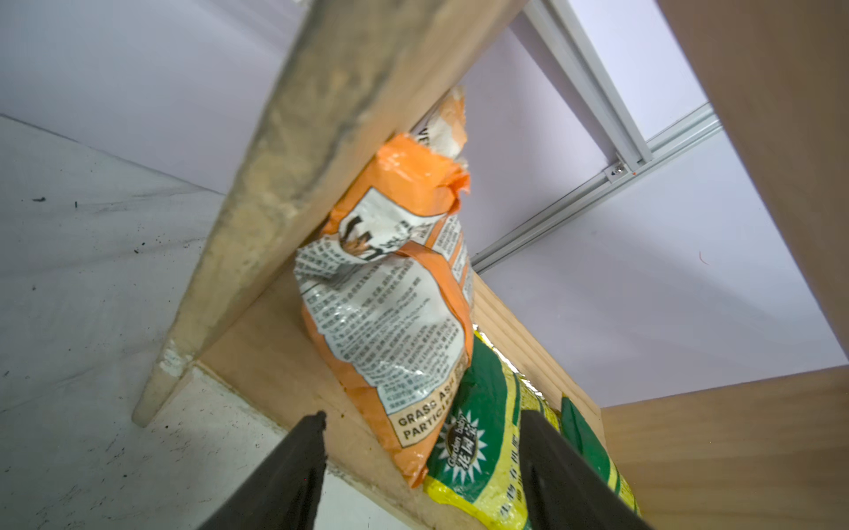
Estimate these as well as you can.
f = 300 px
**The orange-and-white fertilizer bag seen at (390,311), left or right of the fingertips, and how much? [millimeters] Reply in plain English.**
The lateral move that lines the hand up with the orange-and-white fertilizer bag seen at (390,311) is 14 mm to the left.

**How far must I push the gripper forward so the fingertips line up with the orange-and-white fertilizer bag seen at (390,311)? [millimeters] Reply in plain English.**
In the gripper's forward direction, the gap from the tips to the orange-and-white fertilizer bag seen at (390,311) measures 50 mm.

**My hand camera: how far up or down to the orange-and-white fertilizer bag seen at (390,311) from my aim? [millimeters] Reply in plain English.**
According to the wrist camera, the orange-and-white fertilizer bag seen at (390,311) sits relative to the claw's center line at 7 mm up.

